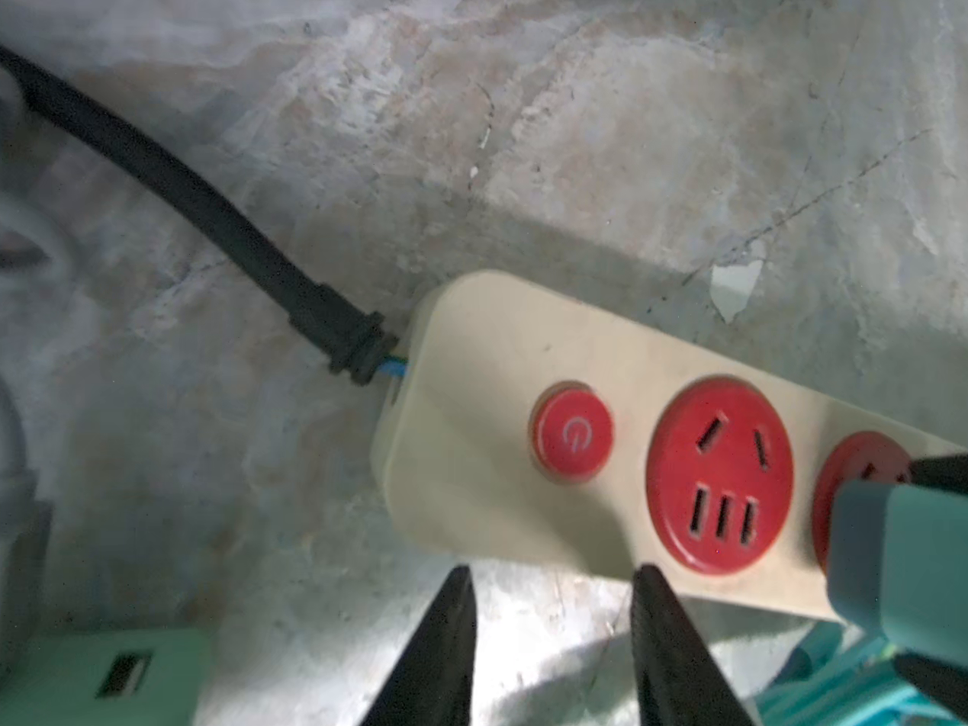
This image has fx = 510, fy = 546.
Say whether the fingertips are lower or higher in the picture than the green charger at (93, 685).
The fingertips are higher in the picture.
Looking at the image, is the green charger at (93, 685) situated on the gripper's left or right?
The green charger at (93, 685)? left.
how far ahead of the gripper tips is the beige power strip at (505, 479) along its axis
I'd say 0.009 meters.
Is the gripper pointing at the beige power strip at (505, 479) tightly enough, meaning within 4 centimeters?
Yes.
